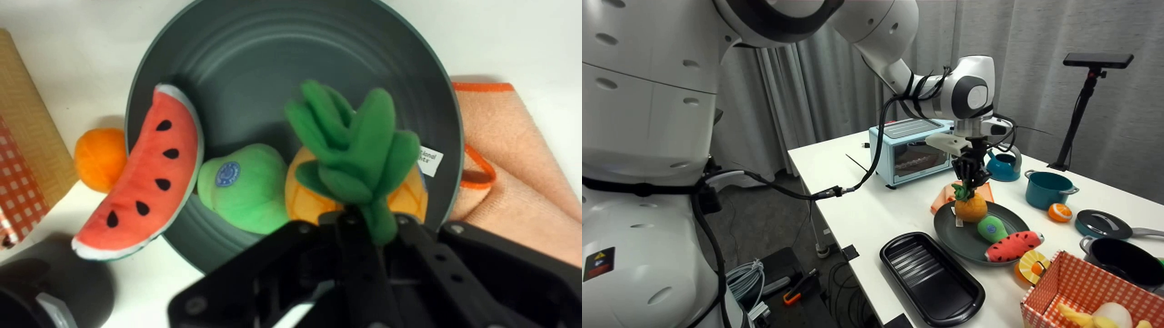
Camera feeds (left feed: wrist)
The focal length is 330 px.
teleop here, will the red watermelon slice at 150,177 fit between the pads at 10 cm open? yes
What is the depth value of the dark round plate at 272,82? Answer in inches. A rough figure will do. approx. 10 in
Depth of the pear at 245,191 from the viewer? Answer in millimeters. approx. 225 mm
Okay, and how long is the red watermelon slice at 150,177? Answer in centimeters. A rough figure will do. approx. 12 cm
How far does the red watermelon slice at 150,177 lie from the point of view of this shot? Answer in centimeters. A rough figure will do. approx. 24 cm
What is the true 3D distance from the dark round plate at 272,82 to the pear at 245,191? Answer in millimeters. approx. 87 mm
